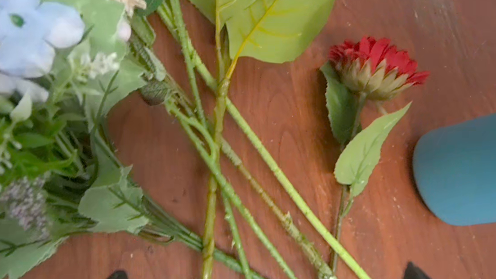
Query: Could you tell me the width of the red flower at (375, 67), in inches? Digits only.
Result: 2.8
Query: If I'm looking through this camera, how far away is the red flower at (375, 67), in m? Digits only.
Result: 0.286
